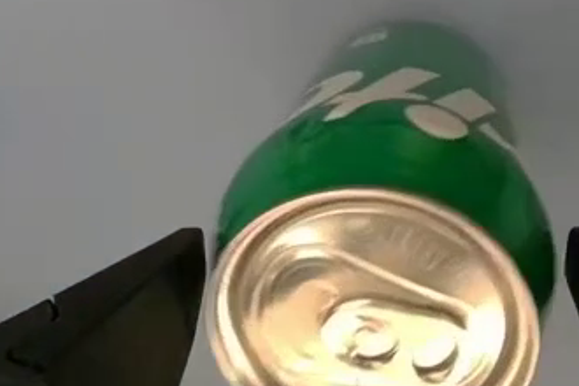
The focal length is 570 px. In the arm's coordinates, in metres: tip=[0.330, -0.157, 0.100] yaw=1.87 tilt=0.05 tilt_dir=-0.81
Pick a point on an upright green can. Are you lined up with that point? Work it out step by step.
Upright green can: pixel (381, 237)
Where the gripper would land: (385, 253)
Gap right in the picture ≈ -0.002 m
Gap up in the picture ≈ 0.011 m
Picture right, in the arm's axes = (cos(yaw), sin(yaw)) = (cos(1.87), sin(1.87)) = (-0.295, 0.956)
Picture up, in the arm's axes = (-sin(yaw), cos(yaw)) = (-0.956, -0.295)
Move = gap right × picture right + gap up × picture up = -0.002 × (-0.295, 0.956) + 0.011 × (-0.956, -0.295) = (-0.010, -0.005) m
New position = tip + move = (0.330, -0.157) + (-0.010, -0.005) = (0.320, -0.162) m
Distance to move = √((-0.010)² + (-0.005)²) = 0.011 m
Lined up (within 0.02 m)? 0.011 < 0.02, so yes
